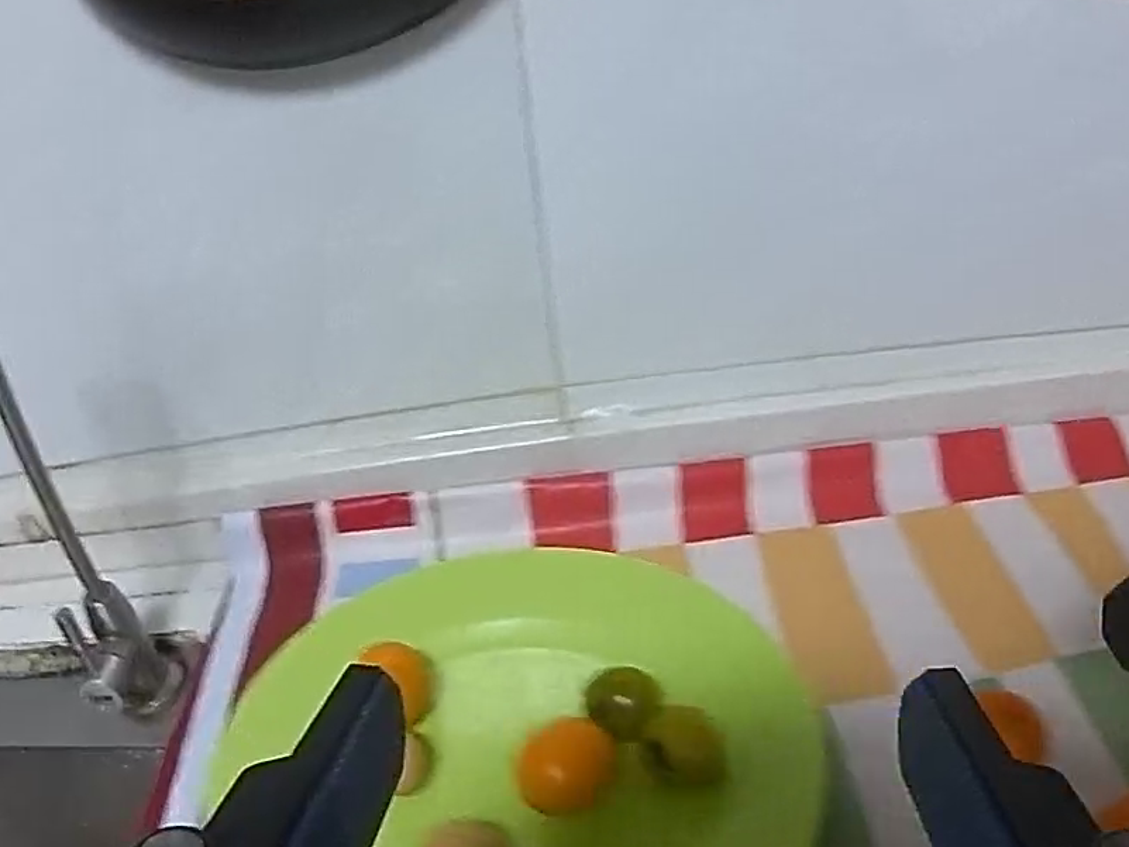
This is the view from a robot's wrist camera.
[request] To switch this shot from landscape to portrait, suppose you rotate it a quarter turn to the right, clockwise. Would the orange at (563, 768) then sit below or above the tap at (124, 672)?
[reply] Below
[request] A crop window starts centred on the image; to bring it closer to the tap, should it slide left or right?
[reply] Left
